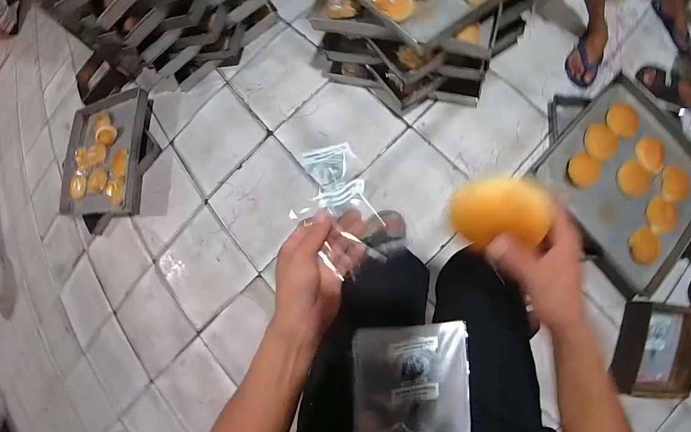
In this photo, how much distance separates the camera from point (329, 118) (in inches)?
42.78

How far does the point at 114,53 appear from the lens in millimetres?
1320

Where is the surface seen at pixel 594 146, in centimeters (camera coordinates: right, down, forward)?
(65.1, -17.3, 81.5)

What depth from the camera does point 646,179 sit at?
763mm

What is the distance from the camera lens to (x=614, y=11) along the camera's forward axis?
93.9 centimetres

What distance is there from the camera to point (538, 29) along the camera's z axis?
967 millimetres

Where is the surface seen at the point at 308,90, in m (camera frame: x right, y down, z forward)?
(-0.120, -0.385, 1.120)

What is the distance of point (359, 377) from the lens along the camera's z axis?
0.421 meters

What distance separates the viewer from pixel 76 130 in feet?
4.107

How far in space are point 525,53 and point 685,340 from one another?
0.961 meters

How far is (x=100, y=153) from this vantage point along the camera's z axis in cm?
121.8

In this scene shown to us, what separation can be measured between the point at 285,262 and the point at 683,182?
1.054 metres

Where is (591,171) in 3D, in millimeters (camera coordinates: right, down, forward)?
(627, -104, 808)

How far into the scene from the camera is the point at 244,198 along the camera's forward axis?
44.05 inches
